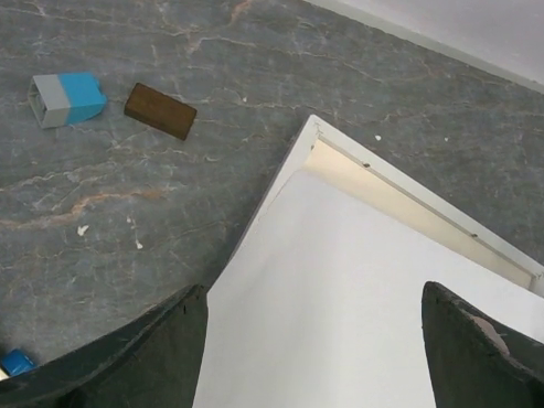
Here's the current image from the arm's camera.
<question>What is the separation between the fingertips and the brown block located at (157, 109)? Answer in centimeters.</question>
<answer>35.4 centimeters</answer>
